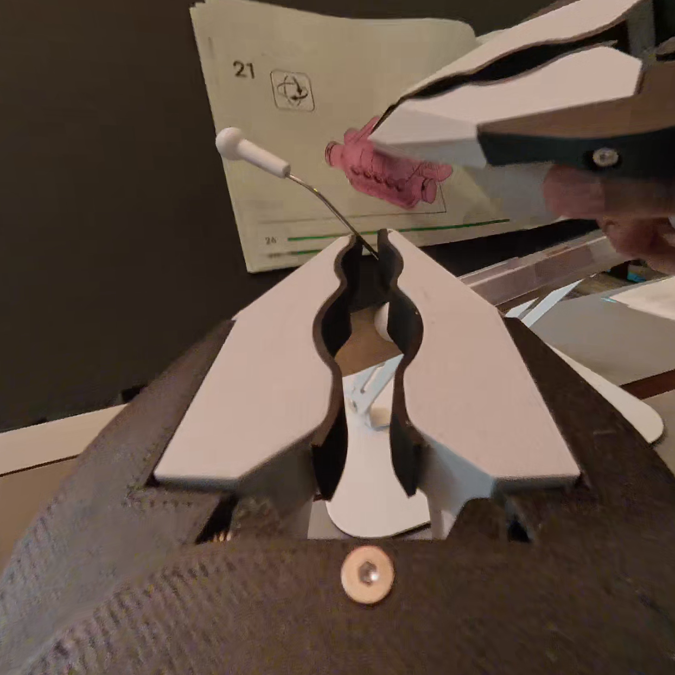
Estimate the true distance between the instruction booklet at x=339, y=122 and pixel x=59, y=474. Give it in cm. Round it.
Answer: 32 centimetres.
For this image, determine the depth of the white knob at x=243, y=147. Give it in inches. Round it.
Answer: 5 inches.
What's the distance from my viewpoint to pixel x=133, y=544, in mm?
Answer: 64 millimetres.
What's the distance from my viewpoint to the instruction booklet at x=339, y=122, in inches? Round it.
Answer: 6 inches.
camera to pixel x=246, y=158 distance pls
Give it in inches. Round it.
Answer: 5 inches.
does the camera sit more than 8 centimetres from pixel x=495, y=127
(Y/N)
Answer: Y.
